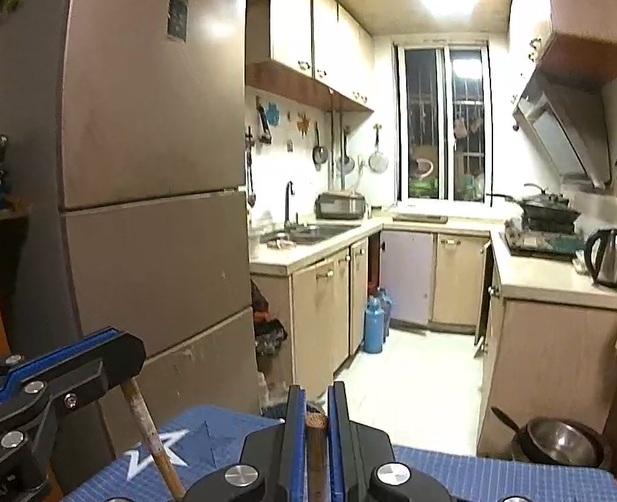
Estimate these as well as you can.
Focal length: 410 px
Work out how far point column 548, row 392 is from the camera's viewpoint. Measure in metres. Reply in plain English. Point column 548, row 392 lies at roughly 1.22 m from the camera.
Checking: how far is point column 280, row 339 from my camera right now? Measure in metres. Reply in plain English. Seen from the camera, point column 280, row 339 lies at a depth of 1.62 m.
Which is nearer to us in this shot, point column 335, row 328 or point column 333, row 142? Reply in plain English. In the depth comparison of point column 335, row 328 and point column 333, row 142, the closer one is point column 335, row 328.
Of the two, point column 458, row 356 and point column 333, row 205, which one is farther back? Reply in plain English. Between point column 458, row 356 and point column 333, row 205, the one lying at greater depth is point column 333, row 205.
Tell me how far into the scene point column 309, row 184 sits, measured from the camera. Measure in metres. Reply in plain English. Point column 309, row 184 has a depth from the camera of 3.01 m.
